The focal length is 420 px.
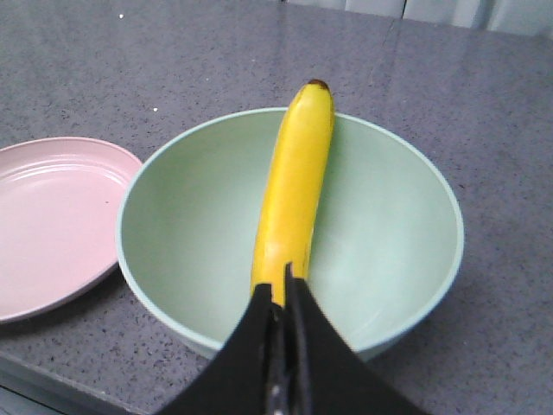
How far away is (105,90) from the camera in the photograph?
0.518 metres

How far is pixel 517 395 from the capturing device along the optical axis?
0.270 metres

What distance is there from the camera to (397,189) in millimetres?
301

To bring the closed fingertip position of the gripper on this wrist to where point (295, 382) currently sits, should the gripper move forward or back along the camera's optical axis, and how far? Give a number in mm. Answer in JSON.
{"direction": "back", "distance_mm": 37}

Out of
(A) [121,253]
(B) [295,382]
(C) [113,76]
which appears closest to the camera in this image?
(B) [295,382]

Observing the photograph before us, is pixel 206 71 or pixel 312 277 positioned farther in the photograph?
pixel 206 71

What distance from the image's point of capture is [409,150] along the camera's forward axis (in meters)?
0.287

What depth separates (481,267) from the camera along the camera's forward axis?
0.338m

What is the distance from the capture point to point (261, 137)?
325mm

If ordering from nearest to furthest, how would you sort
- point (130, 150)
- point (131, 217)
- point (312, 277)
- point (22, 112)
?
point (131, 217) → point (312, 277) → point (130, 150) → point (22, 112)

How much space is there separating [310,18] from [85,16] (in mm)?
345

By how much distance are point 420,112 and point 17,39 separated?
21.99 inches

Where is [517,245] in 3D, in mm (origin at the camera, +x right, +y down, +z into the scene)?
(201, 39, 354)

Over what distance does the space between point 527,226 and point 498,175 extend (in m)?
0.064

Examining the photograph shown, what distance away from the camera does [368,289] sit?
0.298 m

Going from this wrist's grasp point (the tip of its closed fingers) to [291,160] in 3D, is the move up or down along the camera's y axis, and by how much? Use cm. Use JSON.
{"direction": "up", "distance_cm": 5.7}

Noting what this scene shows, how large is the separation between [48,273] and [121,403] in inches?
4.83

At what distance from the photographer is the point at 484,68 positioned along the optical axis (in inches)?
21.68

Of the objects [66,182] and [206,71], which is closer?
[66,182]

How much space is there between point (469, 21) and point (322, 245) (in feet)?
1.629

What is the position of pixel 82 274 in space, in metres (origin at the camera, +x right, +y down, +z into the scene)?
(-0.147, 0.059, 0.330)

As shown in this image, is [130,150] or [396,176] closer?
[396,176]

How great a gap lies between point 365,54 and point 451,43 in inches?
5.01

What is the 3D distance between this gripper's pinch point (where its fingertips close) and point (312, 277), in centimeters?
20.6

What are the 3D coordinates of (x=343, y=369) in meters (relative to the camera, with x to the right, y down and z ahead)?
(0.012, 0.029, 0.073)

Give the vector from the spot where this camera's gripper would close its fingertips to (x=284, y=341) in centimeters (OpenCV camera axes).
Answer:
(-0.1, 0.1, -1.9)

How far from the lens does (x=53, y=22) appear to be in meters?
0.645
